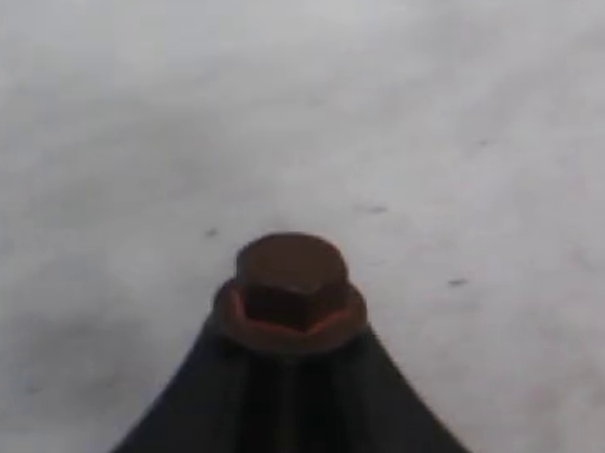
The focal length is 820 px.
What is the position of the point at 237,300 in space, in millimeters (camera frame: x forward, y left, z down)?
(101, 8, 9)

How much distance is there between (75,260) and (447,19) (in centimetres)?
8.1

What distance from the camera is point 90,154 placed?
13.8cm

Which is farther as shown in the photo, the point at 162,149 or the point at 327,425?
the point at 162,149

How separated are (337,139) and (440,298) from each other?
44mm

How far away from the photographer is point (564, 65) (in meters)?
0.167

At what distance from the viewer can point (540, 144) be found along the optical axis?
171 mm

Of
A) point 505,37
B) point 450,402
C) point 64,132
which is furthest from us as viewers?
point 450,402

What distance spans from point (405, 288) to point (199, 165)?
5.2 centimetres

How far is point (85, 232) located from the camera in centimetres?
14.2

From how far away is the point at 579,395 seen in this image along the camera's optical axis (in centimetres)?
19.8

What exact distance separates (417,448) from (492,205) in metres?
0.096

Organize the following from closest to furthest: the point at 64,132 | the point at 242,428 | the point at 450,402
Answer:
the point at 242,428
the point at 64,132
the point at 450,402

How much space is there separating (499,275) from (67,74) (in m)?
0.099

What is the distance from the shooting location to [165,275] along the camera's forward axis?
151 mm

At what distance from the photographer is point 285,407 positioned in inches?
3.96

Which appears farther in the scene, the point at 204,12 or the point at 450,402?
the point at 450,402

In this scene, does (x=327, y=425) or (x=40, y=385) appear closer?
(x=327, y=425)

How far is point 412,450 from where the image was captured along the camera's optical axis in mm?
84

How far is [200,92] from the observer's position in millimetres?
141

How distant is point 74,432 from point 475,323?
85 mm

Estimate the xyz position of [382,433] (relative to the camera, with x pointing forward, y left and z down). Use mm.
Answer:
(87, -8, 21)

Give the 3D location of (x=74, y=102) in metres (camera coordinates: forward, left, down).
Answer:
(0.134, 0.038, -0.021)
